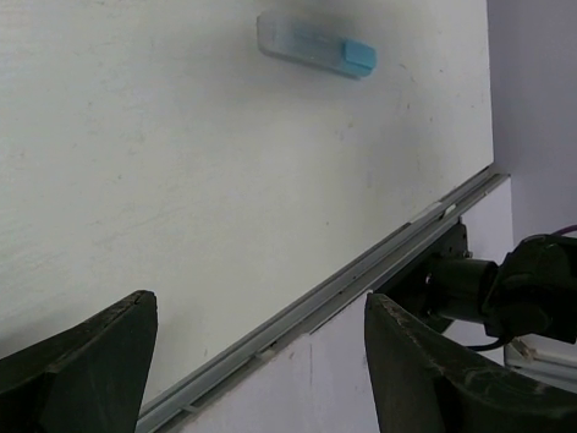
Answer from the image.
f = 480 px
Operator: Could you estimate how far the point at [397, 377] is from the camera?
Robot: ~10.4 centimetres
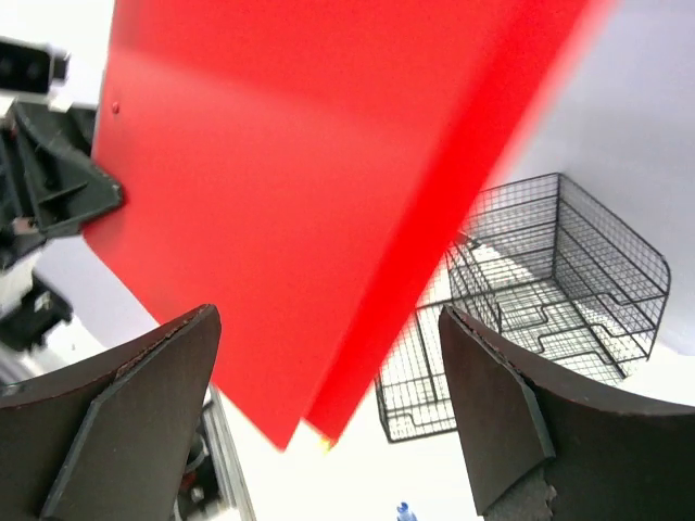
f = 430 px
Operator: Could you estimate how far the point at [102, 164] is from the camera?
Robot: ~29.5 centimetres
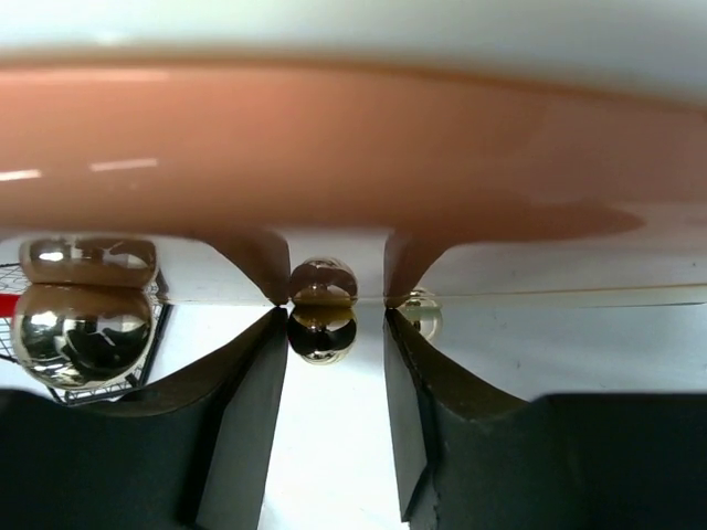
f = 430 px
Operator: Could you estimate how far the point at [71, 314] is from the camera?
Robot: ~7.5 centimetres
